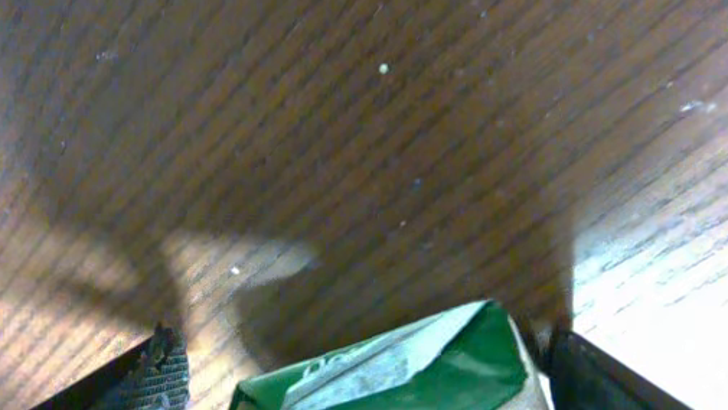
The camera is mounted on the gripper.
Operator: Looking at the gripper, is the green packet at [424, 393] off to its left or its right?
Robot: Right.
